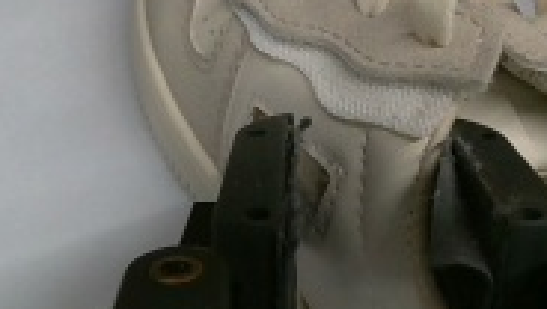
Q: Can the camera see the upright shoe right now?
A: yes
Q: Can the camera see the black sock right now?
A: no
